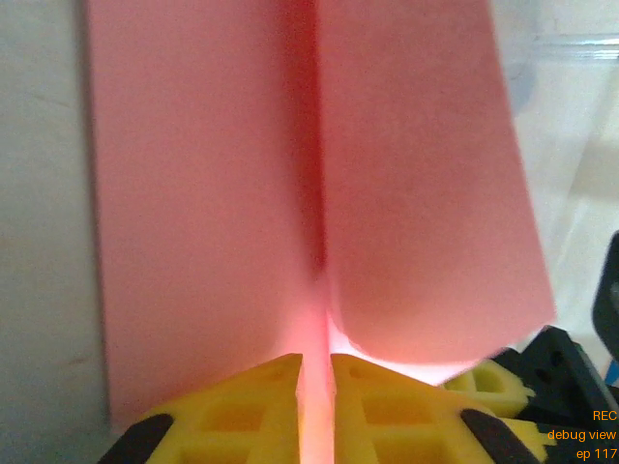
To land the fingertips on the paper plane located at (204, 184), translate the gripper 1.9 cm to the left, 5.1 cm up and 0.8 cm back.
